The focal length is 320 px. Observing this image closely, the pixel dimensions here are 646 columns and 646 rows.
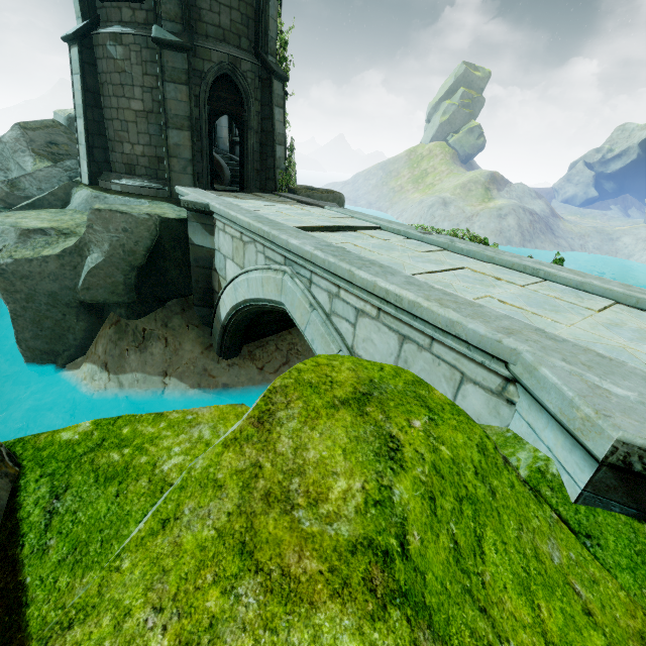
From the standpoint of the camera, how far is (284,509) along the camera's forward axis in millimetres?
1488

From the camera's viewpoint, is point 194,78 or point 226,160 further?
point 226,160

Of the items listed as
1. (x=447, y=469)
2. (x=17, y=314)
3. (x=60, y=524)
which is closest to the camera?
(x=447, y=469)

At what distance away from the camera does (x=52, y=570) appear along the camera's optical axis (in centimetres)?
177

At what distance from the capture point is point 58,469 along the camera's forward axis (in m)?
2.20

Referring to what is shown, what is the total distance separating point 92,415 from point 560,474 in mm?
10199

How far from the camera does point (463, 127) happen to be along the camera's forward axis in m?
60.5

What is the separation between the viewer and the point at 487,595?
146 centimetres

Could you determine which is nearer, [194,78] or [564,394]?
[564,394]

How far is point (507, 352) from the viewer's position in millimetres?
2760

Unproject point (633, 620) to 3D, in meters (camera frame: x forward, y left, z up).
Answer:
(1.53, -1.47, -1.41)

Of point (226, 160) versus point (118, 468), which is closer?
point (118, 468)

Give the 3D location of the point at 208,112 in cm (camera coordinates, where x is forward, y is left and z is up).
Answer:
(1057, 375, 689)

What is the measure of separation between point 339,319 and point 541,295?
2.99 m

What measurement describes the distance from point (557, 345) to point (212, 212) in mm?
7794

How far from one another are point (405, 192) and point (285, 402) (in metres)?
60.6

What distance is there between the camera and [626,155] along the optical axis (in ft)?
191

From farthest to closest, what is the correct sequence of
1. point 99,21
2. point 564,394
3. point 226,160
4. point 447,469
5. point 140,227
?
point 226,160
point 99,21
point 140,227
point 564,394
point 447,469

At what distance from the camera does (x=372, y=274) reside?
406 cm

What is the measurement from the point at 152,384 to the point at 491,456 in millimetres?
9459

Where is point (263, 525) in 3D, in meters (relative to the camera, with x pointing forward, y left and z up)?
(1.43, 0.26, -0.90)

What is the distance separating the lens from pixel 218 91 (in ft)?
34.8

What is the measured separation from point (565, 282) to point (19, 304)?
42.6 feet
